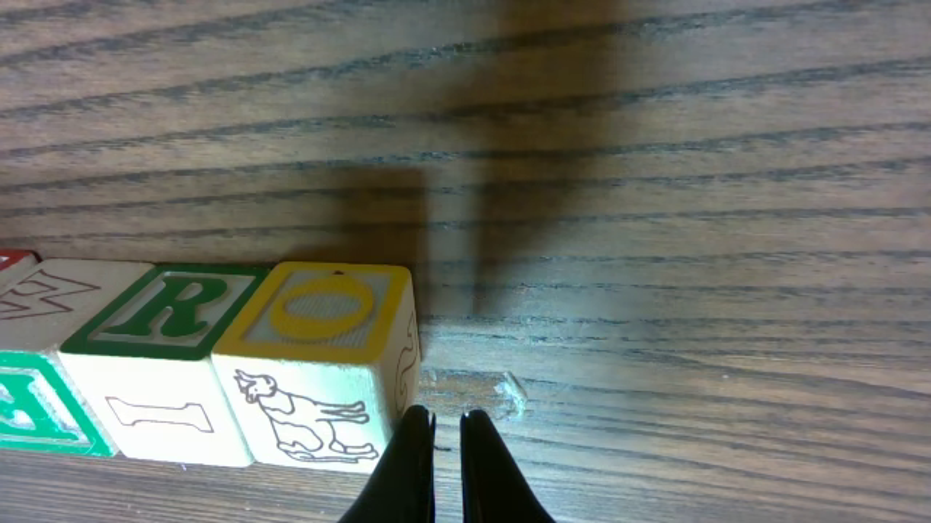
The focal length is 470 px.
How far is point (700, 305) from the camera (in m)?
0.098
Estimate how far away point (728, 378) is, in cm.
10.8
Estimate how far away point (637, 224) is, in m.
0.090
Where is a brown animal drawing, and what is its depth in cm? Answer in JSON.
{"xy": [301, 419], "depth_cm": 8.7}
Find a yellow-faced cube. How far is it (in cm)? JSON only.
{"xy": [314, 356], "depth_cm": 8.1}
